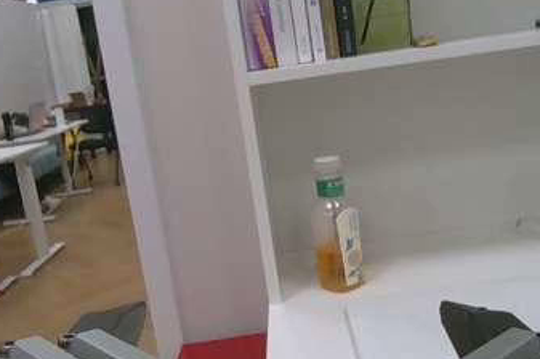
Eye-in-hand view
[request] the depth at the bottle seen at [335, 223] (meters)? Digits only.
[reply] 0.930
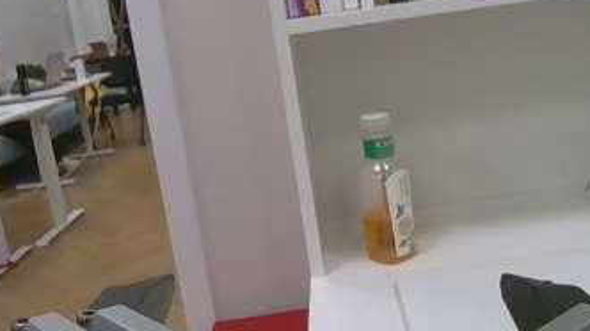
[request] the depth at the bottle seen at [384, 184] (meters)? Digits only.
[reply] 0.929
